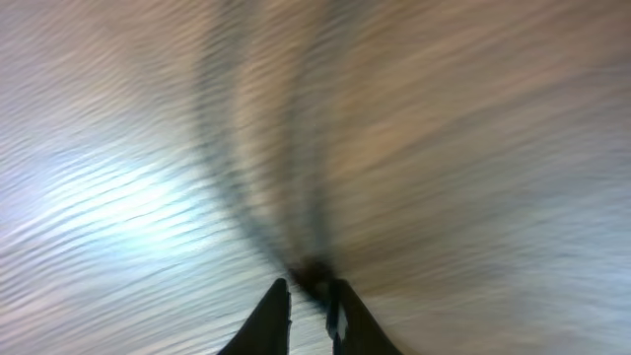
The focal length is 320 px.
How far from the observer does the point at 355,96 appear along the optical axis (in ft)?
0.307

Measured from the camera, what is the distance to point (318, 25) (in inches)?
3.65

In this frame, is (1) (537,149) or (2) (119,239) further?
(2) (119,239)

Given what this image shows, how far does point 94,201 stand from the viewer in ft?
0.373

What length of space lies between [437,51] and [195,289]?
0.108 m

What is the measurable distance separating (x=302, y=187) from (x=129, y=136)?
0.203 ft

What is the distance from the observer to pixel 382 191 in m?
0.096

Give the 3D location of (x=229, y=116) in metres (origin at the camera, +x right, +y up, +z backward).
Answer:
(-0.026, 0.019, -0.101)

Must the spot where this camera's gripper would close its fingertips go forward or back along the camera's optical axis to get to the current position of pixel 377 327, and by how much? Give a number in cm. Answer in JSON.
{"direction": "back", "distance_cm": 3.0}

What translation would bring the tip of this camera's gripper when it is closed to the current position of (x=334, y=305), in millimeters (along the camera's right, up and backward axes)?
(7, -5, -4)

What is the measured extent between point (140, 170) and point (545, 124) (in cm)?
12.5

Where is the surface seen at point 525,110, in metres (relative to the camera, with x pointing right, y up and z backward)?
(0.058, 0.018, -0.086)

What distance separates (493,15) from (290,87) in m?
0.059

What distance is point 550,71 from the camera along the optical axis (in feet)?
0.276

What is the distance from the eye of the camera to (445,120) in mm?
90

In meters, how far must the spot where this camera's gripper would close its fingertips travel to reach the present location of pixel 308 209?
0.025

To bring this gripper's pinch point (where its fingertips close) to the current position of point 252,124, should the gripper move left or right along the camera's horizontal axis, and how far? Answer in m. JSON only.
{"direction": "left", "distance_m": 0.018}

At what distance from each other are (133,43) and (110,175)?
1.78 inches

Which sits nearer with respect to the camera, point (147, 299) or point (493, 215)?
point (493, 215)

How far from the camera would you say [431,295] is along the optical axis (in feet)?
0.319

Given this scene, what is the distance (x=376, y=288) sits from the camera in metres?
0.100

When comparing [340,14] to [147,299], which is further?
[147,299]

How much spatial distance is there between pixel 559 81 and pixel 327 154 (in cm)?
6.5

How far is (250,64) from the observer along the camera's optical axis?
0.098m

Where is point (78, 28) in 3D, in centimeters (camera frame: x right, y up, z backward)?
(-7.9, 5.0, -10.6)
